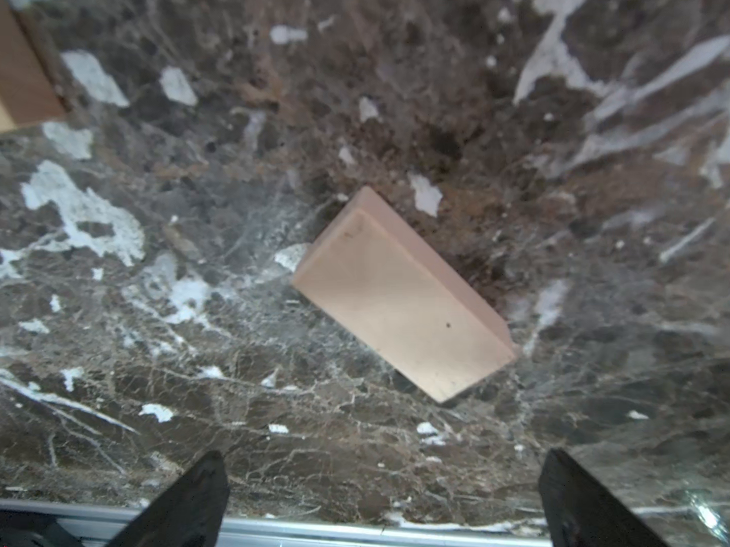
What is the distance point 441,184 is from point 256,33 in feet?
0.173

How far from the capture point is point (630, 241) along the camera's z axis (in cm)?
8.7

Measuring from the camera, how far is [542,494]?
9.3cm

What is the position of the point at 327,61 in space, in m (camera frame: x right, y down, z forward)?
(-0.008, -0.044, 0.078)

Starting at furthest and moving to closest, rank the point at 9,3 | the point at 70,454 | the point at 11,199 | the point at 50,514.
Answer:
the point at 50,514 → the point at 70,454 → the point at 11,199 → the point at 9,3

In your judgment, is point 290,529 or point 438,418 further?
point 290,529

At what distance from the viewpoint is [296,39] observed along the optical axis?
0.251 feet

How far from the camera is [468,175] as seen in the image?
0.279 ft

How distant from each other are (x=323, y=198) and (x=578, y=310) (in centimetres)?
8.1

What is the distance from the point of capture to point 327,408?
141 mm

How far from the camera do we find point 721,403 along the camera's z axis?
110 mm

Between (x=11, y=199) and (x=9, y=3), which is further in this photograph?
(x=11, y=199)

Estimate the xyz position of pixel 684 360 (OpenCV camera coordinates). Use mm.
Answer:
(102, 26, 103)

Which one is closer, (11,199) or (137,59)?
(137,59)

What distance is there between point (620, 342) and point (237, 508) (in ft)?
0.689

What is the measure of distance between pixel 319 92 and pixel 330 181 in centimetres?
2.0

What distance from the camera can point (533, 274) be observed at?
0.096 metres

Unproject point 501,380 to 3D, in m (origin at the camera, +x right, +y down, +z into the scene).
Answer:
(0.049, 0.035, 0.119)

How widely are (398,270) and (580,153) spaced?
0.164ft

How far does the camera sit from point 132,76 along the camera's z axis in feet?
0.284

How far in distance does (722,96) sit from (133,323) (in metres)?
0.181

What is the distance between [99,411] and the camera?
0.166m

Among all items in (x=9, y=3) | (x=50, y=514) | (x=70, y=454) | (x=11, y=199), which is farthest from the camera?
(x=50, y=514)
